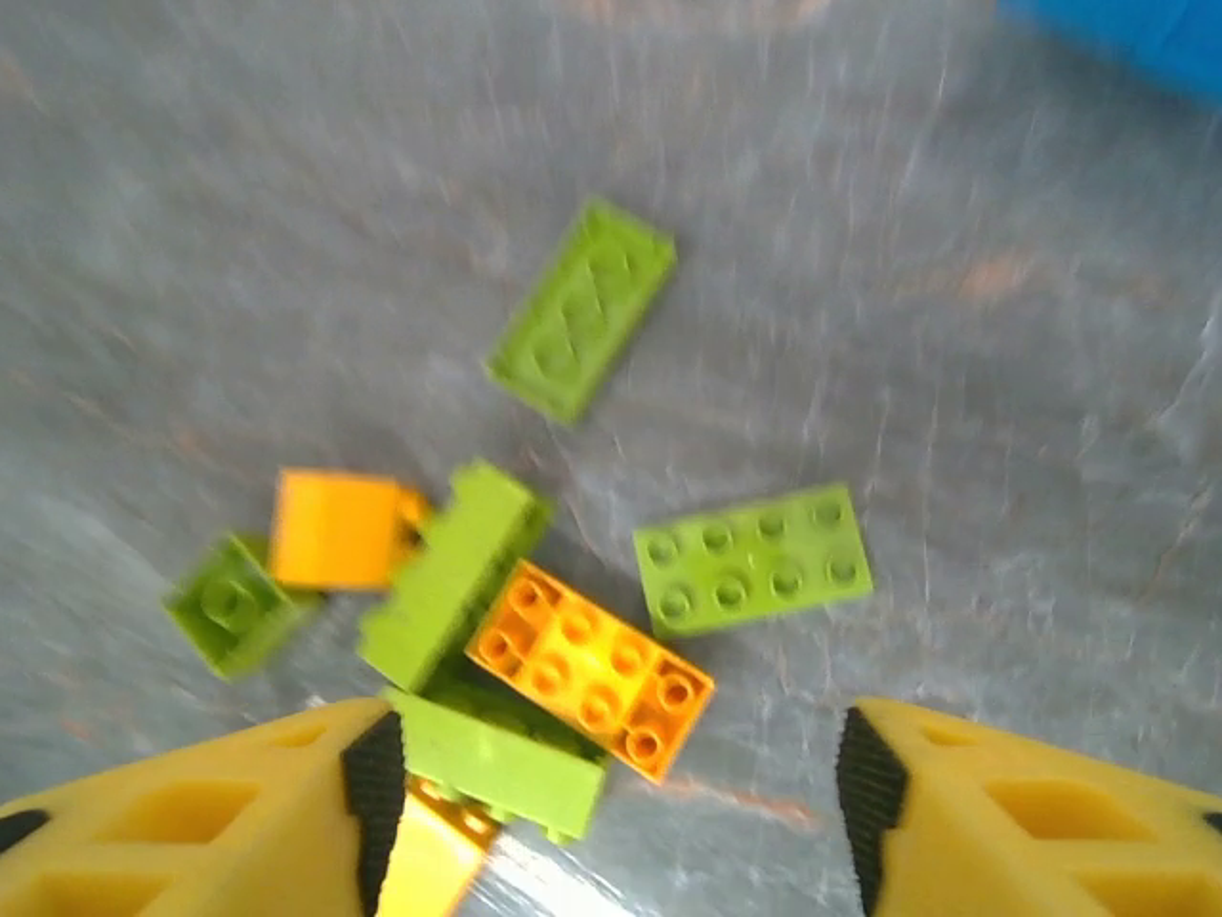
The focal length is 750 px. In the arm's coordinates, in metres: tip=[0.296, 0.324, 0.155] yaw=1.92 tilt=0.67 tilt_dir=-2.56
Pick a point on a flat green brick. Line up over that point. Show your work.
Flat green brick: at (753, 558)
Going straight down, the gripper lands at: (695, 659)
Offset right in the image ≈ 0.016 m
Offset up in the image ≈ 0.027 m
Image right, in the arm's axes = (cos(yaw), sin(yaw)) = (cos(1.92), sin(1.92)) = (-0.342, 0.940)
Image up, in the arm's axes = (-sin(yaw), cos(yaw)) = (-0.940, -0.342)
Move = offset right · image right + offset up · image up = 0.016 · (-0.342, 0.940) + 0.027 · (-0.940, -0.342) = (-0.031, 0.006) m
Target = tip + move = (0.296, 0.324) + (-0.031, 0.006) = (0.265, 0.330) m
Distance to move = √((-0.031)² + 0.006²) = 0.032 m
Lined up before the move (within 0.02 m)? 0.032 ≥ 0.02, so no
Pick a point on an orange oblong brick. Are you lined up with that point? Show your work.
Orange oblong brick: at (589, 669)
Going straight down, the gripper lands at: (695, 659)
Offset right in the image ≈ -0.029 m
Offset up in the image ≈ -0.003 m
Image right, in the arm's axes = (cos(yaw), sin(yaw)) = (cos(1.92), sin(1.92)) = (-0.342, 0.940)
Image up, in the arm's axes = (-sin(yaw), cos(yaw)) = (-0.940, -0.342)
Move = offset right · image right + offset up · image up = -0.029 · (-0.342, 0.940) + (-0.003) · (-0.940, -0.342) = (0.013, -0.026) m
Target = tip + move = (0.296, 0.324) + (0.013, -0.026) = (0.309, 0.298) m
Distance to move = √(0.013² + (-0.026)²) = 0.029 m
Lined up (within 0.02 m)? 0.029 ≥ 0.02, so no
